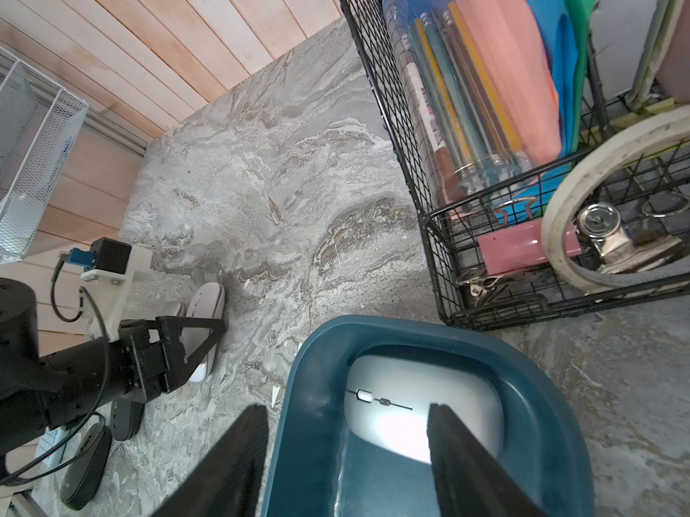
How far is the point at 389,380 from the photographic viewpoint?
0.202 m

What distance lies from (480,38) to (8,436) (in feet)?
1.490

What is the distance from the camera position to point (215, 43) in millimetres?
503

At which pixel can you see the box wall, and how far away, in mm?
[311,357], 207 mm

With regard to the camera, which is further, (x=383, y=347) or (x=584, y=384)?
(x=383, y=347)

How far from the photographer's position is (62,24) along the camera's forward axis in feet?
1.653

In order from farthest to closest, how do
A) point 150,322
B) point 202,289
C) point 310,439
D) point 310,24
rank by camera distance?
point 310,24
point 202,289
point 150,322
point 310,439

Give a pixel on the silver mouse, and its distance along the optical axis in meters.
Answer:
(468,403), 0.178 meters

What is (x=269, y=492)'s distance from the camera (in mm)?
183

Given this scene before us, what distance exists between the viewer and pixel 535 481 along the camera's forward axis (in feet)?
0.543

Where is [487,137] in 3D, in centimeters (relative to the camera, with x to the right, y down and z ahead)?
(10.6, -8.4, 21.3)

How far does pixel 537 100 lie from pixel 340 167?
203 mm

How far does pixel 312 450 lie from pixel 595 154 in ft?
0.765

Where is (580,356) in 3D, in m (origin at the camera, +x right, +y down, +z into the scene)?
(0.142, 0.055, 0.173)

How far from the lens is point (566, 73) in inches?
4.90

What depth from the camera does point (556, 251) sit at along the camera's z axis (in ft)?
0.489

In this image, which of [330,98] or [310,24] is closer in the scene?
[330,98]

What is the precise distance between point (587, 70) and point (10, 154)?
884mm

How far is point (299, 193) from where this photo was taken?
0.355 meters
